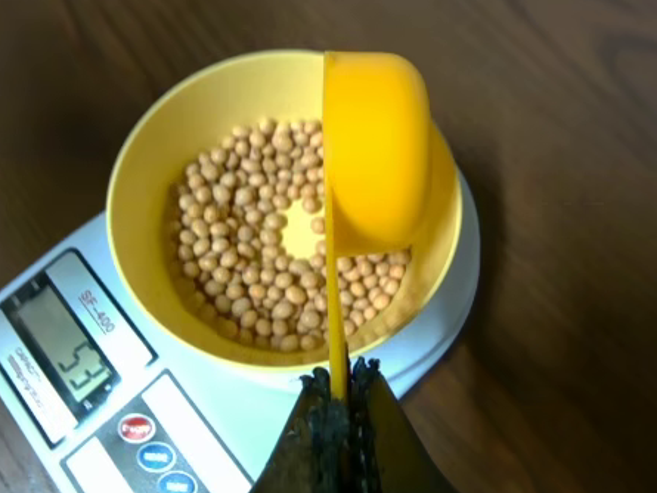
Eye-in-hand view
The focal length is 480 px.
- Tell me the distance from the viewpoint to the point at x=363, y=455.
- 69 millimetres.
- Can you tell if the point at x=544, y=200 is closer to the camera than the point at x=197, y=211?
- Nope.
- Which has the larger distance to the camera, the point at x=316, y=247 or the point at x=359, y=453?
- The point at x=316, y=247.
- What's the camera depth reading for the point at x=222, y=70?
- 181 millimetres.
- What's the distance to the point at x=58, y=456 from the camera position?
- 193 millimetres.
